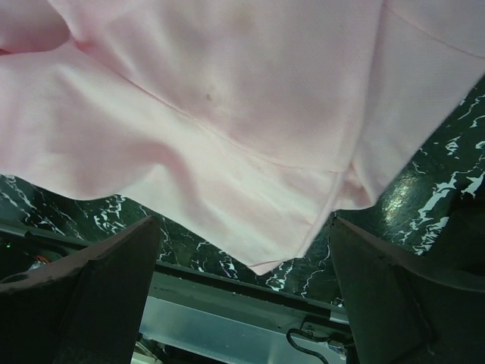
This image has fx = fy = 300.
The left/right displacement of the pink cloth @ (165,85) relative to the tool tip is 4.5cm left.
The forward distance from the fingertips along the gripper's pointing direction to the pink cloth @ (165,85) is 7.6cm.
